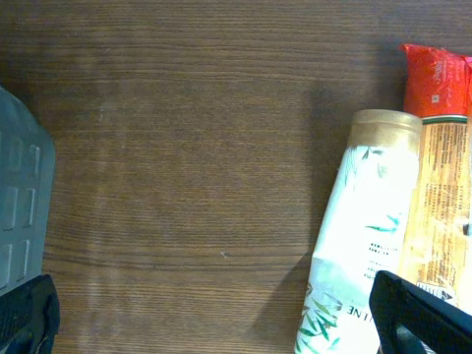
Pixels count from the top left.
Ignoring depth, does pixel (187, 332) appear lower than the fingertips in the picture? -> Yes.
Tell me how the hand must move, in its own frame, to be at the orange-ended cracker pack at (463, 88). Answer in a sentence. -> The move that takes the tool tip to the orange-ended cracker pack at (463, 88), in its own frame, is 0.18 m to the right, 0.03 m up and 0.16 m forward.
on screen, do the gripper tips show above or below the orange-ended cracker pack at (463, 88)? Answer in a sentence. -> In the photo, the gripper tips are below the orange-ended cracker pack at (463, 88).
